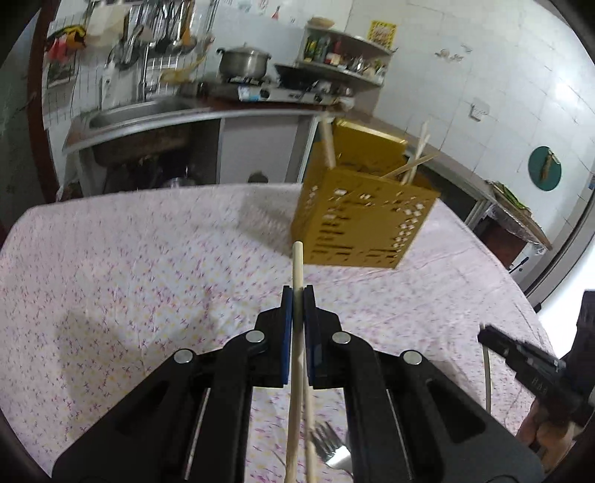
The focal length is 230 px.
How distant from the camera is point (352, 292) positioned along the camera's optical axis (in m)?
0.264

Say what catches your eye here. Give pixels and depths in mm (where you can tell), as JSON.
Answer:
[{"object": "yellow holder", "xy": [357, 223], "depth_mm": 253}, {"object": "fork", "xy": [329, 442]}, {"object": "pot", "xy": [244, 61], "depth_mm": 834}, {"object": "chopstick", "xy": [296, 334]}]

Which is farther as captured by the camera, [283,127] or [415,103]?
[415,103]

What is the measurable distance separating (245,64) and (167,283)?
1.081m

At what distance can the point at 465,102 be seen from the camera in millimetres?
1162

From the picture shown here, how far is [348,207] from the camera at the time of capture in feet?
0.778

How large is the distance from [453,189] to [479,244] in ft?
2.851

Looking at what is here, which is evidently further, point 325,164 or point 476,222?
point 476,222

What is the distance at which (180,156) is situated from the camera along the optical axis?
856 mm

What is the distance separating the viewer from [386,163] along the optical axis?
0.286 metres

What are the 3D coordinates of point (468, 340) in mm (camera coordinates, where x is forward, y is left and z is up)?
(231, -239, -146)

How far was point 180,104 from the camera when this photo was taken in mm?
801

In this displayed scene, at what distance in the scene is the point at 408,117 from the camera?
1.537 m

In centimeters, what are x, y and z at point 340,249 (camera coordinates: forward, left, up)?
(27.8, -5.3, -1.5)

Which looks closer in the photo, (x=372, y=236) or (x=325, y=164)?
(x=325, y=164)

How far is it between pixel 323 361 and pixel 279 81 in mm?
1647

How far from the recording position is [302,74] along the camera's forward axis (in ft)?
3.702

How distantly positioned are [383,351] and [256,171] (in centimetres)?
115.7
